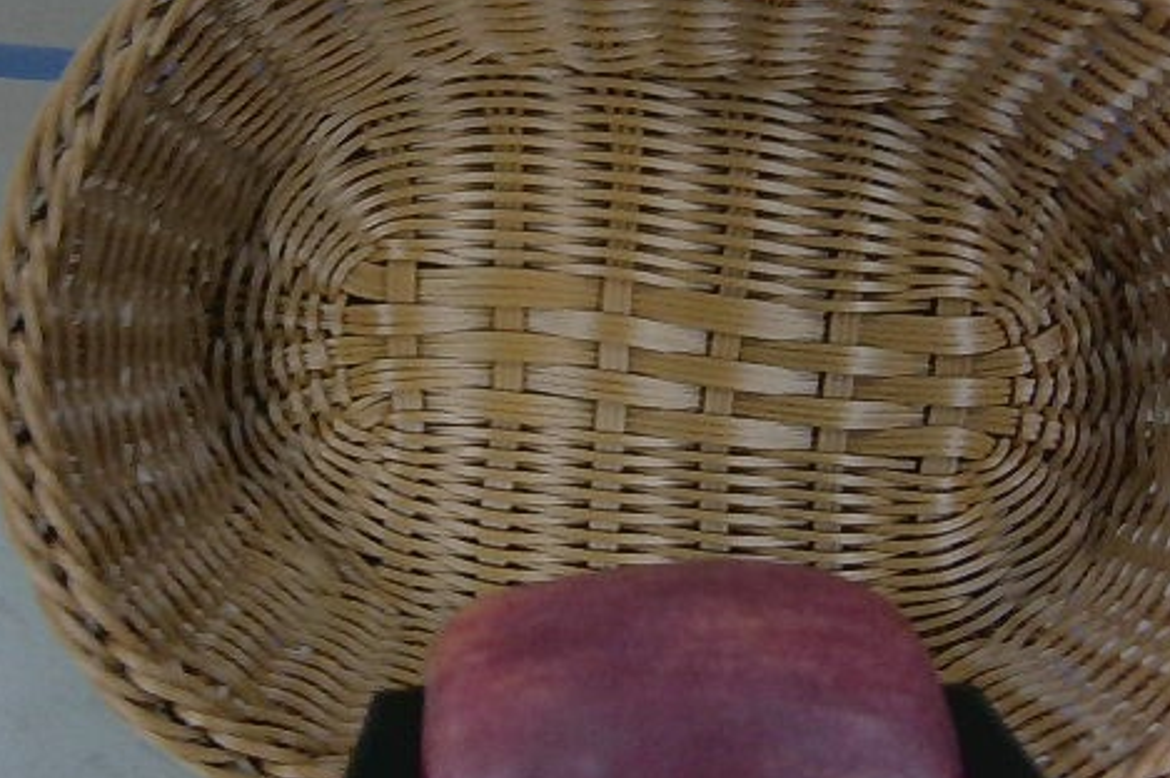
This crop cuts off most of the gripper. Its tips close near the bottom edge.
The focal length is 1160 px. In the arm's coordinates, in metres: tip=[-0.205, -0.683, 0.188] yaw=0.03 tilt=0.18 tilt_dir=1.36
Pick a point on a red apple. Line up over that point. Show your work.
Red apple: pixel (689, 776)
Where the gripper would land: (674, 744)
Gap right in the picture ≈ -0.001 m
Gap up in the picture ≈ 0.004 m
Picture right, in the arm's axes = (cos(yaw), sin(yaw)) = (cos(0.03), sin(0.03)) = (1.000, 0.030)
Picture up, in the arm's axes = (-sin(yaw), cos(yaw)) = (-0.030, 1.000)
Move = gap right × picture right + gap up × picture up = -0.001 × (1.000, 0.030) + 0.004 × (-0.030, 1.000) = (-0.001, 0.004) m
Target = tip + move = (-0.205, -0.683) + (-0.001, 0.004) = (-0.206, -0.679) m
Length of the move = √((-0.001)² + 0.004²) = 0.004 m
Already lined up (within 0.02 m)? 0.004 < 0.02, so yes
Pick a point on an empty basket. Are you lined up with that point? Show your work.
Empty basket: pixel (684, 330)
Where the gripper would land: (674, 744)
Gap right in the picture ≈ 0.023 m
Gap up in the picture ≈ 0.067 m
Picture right, in the arm's axes = (cos(yaw), sin(yaw)) = (cos(0.03), sin(0.03)) = (1.000, 0.030)
Picture up, in the arm's axes = (-sin(yaw), cos(yaw)) = (-0.030, 1.000)
Move = gap right × picture right + gap up × picture up = 0.023 × (1.000, 0.030) + 0.067 × (-0.030, 1.000) = (0.021, 0.068) m
Target = tip + move = (-0.205, -0.683) + (0.021, 0.068) = (-0.184, -0.615) m
Length of the move = √(0.021² + 0.068²) = 0.071 m
Lined up (within 0.02 m)? 0.071 ≥ 0.02, so no
